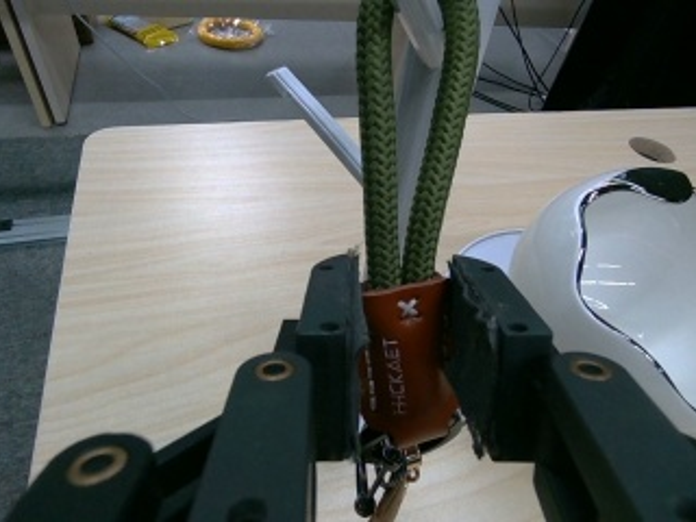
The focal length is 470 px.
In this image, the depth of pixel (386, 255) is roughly 9.5 cm.
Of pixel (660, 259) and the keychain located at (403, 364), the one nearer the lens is the keychain located at (403, 364).
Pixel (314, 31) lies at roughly 221.6 cm from the camera.
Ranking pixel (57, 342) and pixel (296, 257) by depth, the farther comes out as pixel (296, 257).
